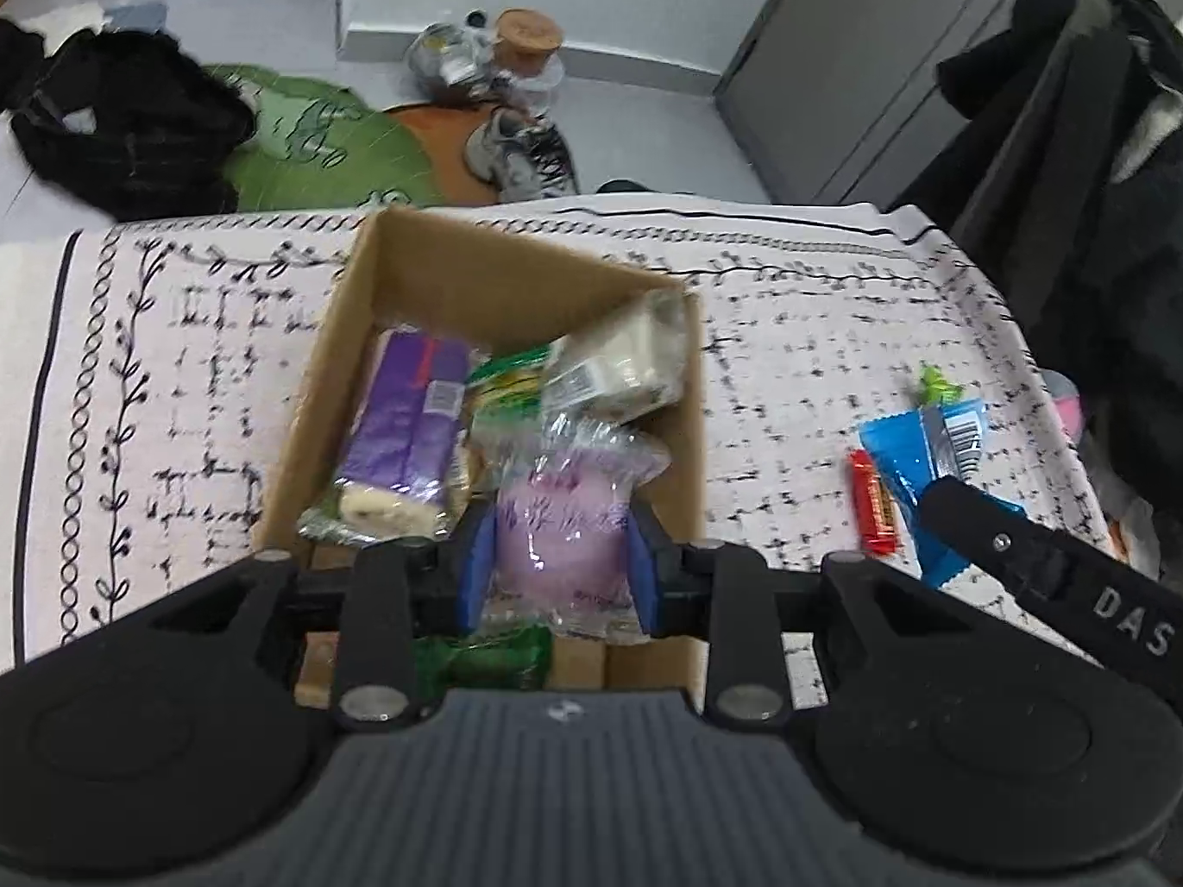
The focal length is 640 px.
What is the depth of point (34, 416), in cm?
24.6
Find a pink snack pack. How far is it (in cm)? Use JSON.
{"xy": [561, 533], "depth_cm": 13.3}
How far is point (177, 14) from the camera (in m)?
1.09
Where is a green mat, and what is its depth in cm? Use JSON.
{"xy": [319, 149], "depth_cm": 99.5}
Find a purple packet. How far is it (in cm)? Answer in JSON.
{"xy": [410, 425], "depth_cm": 26.3}
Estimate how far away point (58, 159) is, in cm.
62.2
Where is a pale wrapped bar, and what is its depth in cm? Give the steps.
Location: (621, 361)
Opposite edges: (542, 398), (690, 335)
Size in pixels = √((690 - 542)² + (398 - 335)²) = 161 px
Real size ≈ 6.9 cm
Depth = focal length · real size / size in pixels = 640 · 6.9 / 161 = 27.4 cm
